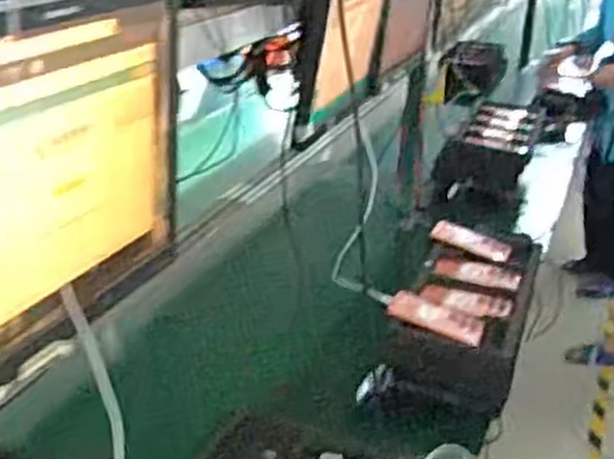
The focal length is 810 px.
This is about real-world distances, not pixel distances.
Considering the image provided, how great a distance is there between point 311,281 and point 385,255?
499 mm

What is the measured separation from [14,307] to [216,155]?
46.52 inches

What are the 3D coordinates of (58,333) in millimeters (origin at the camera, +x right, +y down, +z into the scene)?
(-234, 98, 763)

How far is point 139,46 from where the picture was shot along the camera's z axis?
0.790m

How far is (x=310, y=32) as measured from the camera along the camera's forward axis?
1.255 metres

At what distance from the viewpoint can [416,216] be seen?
2.106 m

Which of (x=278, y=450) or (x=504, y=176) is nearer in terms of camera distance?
(x=278, y=450)

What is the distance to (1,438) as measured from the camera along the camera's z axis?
1330 mm

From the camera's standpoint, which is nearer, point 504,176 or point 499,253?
point 499,253

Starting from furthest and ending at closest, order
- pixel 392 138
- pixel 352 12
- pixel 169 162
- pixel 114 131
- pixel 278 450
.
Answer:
pixel 392 138 → pixel 352 12 → pixel 278 450 → pixel 169 162 → pixel 114 131

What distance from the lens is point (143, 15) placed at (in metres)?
0.780

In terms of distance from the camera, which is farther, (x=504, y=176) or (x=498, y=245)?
(x=504, y=176)

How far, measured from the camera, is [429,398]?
1.352 metres

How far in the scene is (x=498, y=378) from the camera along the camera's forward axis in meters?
1.385

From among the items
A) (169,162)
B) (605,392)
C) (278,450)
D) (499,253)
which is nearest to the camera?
(169,162)

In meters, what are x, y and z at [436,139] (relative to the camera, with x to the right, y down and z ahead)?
(0.328, -0.226, 2.067)

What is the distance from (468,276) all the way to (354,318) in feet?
0.941

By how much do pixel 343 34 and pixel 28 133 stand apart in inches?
29.14

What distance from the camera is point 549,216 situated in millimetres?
2786

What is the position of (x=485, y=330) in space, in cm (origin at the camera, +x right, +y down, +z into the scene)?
(32.0, 18.0, 142.5)

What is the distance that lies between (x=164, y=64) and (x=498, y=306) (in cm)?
87.7

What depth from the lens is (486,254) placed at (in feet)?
5.503

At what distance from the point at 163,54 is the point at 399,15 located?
3.399ft
